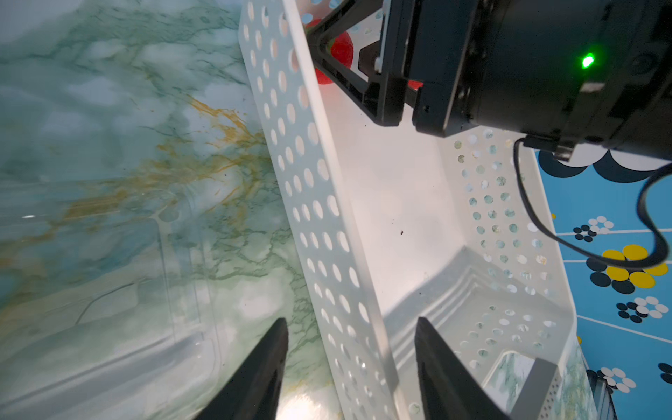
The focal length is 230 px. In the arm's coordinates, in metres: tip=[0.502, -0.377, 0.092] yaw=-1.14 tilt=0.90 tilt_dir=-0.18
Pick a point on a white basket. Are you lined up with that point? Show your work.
White basket: at (386, 191)
Where the gripper would land if lowered straight down: (285, 304)
Offset right in the picture ~ 0.089 m
Offset up in the picture ~ 0.080 m
Picture right, in the arm's axes = (cos(yaw), sin(yaw)) = (cos(-1.14), sin(-1.14)) = (0.418, -0.909)
Picture up, in the arm's axes = (-sin(yaw), cos(yaw)) = (0.909, 0.418)
Move = offset right * picture right + offset up * picture up = 0.089 * (0.418, -0.909) + 0.080 * (0.909, 0.418) = (0.110, -0.047) m
New position = tip + move = (0.502, -0.377) + (0.110, -0.047) = (0.612, -0.424) m
Distance to move = sqrt(0.110**2 + (-0.047)**2) = 0.120 m
Lined up (within 0.02 m)? 0.120 >= 0.02, so no
